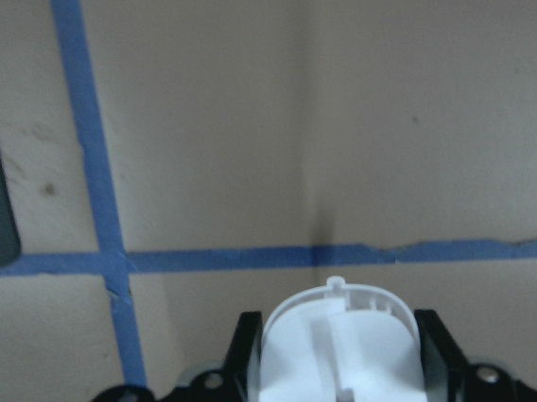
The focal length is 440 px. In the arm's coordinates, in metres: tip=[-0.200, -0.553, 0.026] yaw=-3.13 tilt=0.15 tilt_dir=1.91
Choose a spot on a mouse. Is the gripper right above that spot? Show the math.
Mouse: pixel (336, 346)
Where the gripper would land: (336, 333)
Error right in the picture ≈ -0.003 m
Error up in the picture ≈ 0.010 m, after correcting for the viewing angle (in raw pixels, the point is below the landing spot)
Picture right, in the arm's axes = (cos(yaw), sin(yaw)) = (cos(-3.13), sin(-3.13)) = (-1.000, -0.012)
Picture up, in the arm's axes = (-sin(yaw), cos(yaw)) = (0.012, -1.000)
Move = error right * picture right + error up * picture up = -0.003 * (-1.000, -0.012) + 0.010 * (0.012, -1.000) = (0.003, -0.010) m
Target = tip + move = (-0.200, -0.553) + (0.003, -0.010) = (-0.197, -0.563) m
Length of the move = sqrt(0.003^2 + (-0.010)^2) = 0.010 m
Lined up (within 0.02 m)? 0.010 < 0.02, so yes
